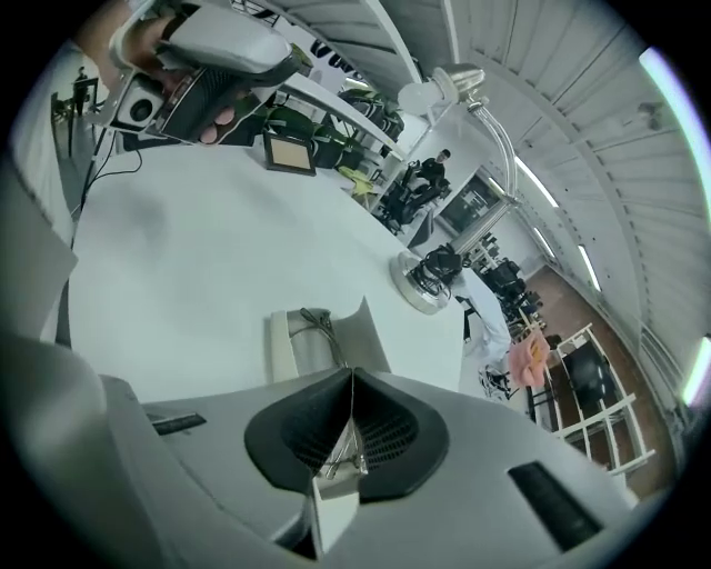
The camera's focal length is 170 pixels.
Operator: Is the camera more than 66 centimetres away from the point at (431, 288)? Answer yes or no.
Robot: No
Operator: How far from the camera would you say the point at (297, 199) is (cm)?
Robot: 32.1 centimetres
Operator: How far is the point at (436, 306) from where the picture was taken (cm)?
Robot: 29.4 centimetres
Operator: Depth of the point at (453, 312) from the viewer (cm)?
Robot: 37.4 centimetres
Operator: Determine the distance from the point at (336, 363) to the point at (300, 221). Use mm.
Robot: 243 millimetres
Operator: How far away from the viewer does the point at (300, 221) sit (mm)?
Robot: 281 millimetres
